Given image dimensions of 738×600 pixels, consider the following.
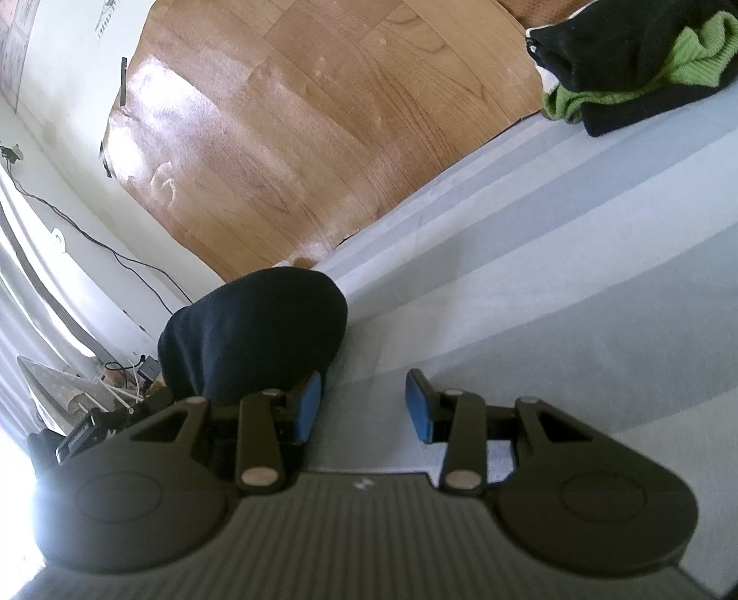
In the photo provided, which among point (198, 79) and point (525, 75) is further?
point (198, 79)

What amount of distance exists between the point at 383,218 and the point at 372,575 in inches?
20.33

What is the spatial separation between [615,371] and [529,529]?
8.1cm

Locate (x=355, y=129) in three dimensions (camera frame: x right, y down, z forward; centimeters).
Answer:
(-0.4, -25.8, 47.6)

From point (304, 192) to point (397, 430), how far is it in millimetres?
503

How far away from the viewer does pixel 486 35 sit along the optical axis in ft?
1.060

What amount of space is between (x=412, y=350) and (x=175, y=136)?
63.2 cm

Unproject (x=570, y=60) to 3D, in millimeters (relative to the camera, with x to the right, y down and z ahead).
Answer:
(157, -177, 170)

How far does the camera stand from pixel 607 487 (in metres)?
0.044

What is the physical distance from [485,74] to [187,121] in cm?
51.8

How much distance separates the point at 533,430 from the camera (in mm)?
70

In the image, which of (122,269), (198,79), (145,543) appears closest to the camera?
(145,543)

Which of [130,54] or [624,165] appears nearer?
[624,165]

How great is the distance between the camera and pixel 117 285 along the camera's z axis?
0.766m

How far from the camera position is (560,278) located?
0.478ft

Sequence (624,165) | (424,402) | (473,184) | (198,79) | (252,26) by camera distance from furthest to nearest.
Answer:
(198,79) → (252,26) → (473,184) → (624,165) → (424,402)

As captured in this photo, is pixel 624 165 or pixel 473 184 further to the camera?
pixel 473 184

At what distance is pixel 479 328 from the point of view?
0.170 meters

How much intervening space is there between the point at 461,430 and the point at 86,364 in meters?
1.344

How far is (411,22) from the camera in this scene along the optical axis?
1.127 ft

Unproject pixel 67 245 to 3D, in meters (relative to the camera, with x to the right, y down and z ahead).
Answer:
(-0.794, -0.149, 0.677)

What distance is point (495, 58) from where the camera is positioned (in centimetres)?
34.0

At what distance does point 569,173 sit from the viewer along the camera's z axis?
19.8cm
